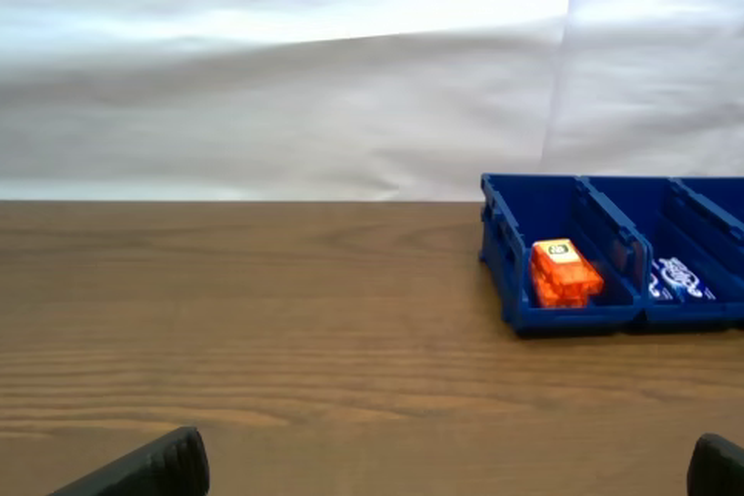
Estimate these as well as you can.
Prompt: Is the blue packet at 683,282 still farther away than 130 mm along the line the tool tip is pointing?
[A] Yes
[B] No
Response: A

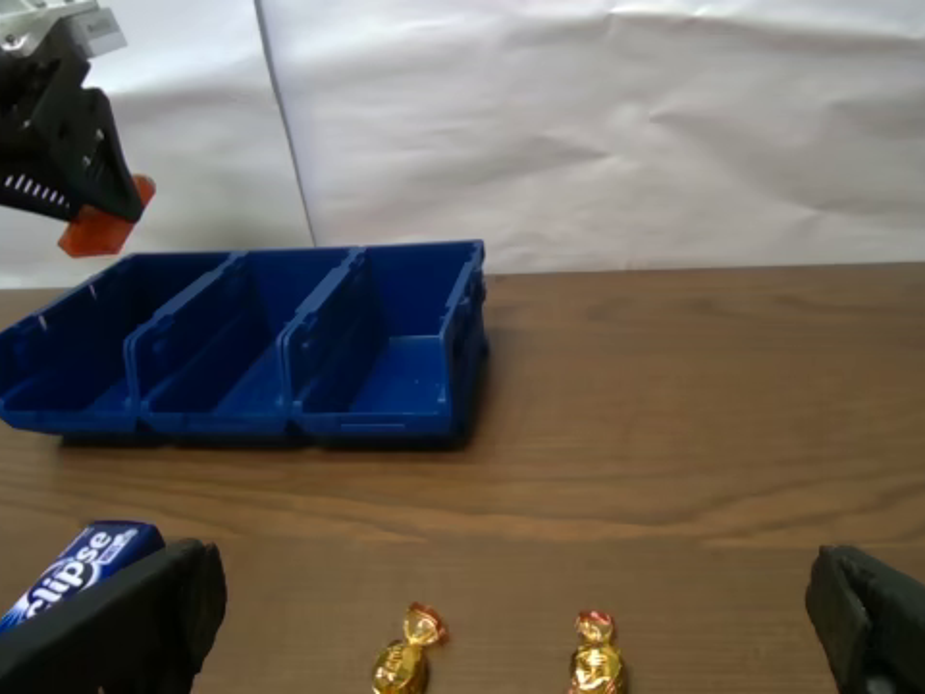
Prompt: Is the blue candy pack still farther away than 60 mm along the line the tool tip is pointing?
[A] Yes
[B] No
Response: A

